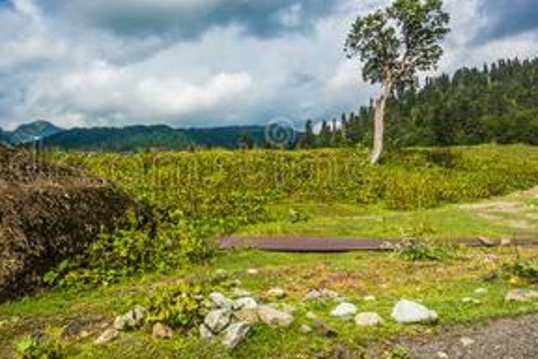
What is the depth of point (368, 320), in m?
5.285
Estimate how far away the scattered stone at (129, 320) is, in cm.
566.8
